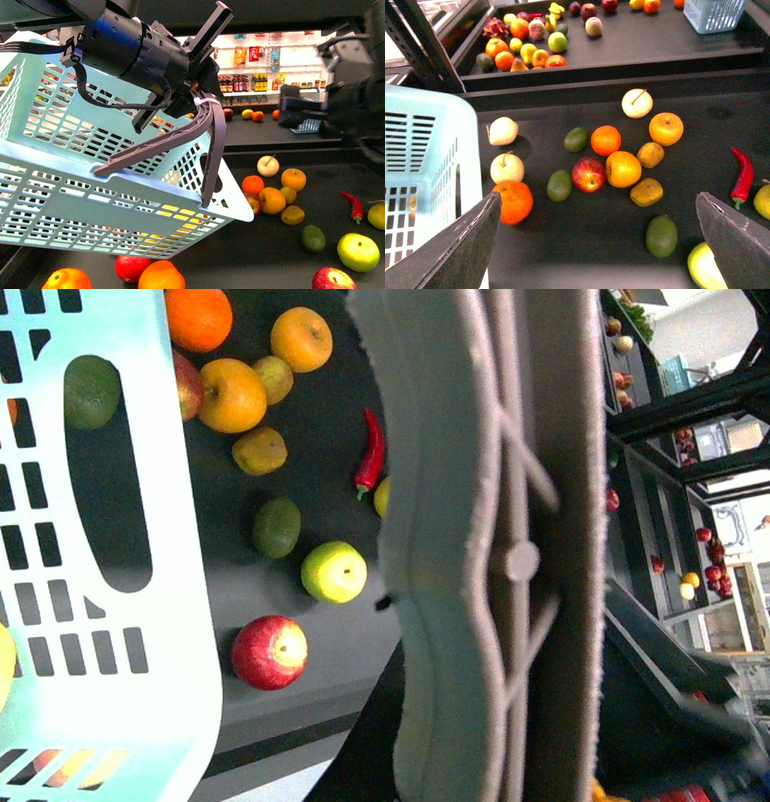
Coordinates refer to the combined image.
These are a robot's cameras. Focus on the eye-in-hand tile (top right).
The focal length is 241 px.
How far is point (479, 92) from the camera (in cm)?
85.0
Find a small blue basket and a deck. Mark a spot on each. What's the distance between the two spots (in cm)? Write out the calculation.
Small blue basket: pixel (713, 15), depth ≈ 102.2 cm
Deck: pixel (596, 253), depth ≈ 50.2 cm
Difference in the image plane ≈ 96.1 cm
Depth difference = 102.2 - 50.2 = 52.0 cm
Straight-line distance = √(difference in the image plane² + depth difference²) = √(96.1² + 52.0²) = 109.3 cm
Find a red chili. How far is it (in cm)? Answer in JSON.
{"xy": [745, 174], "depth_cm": 55.7}
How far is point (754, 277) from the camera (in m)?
0.072
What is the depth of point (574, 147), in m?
0.678
